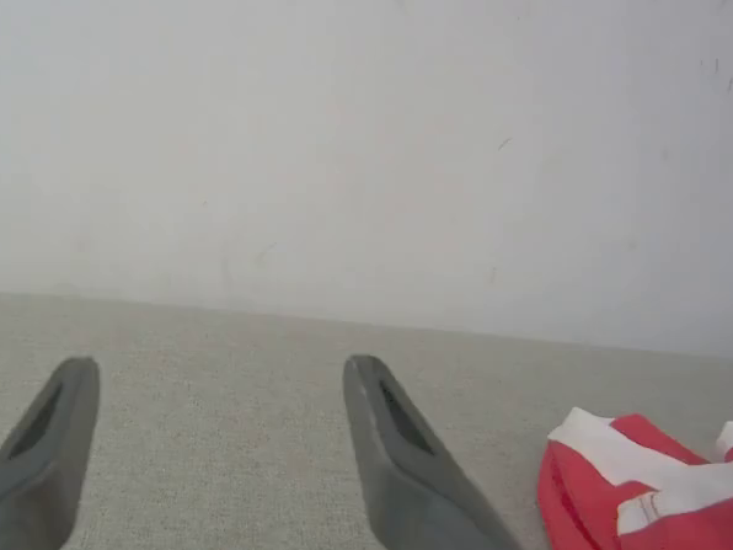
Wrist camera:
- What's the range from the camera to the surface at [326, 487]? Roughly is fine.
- 28 cm
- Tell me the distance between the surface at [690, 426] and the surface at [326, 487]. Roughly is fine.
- 23 cm
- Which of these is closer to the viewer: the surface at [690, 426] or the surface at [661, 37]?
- the surface at [690, 426]
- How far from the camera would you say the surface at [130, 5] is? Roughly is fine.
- 47 cm
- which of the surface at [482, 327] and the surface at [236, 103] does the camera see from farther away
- the surface at [482, 327]
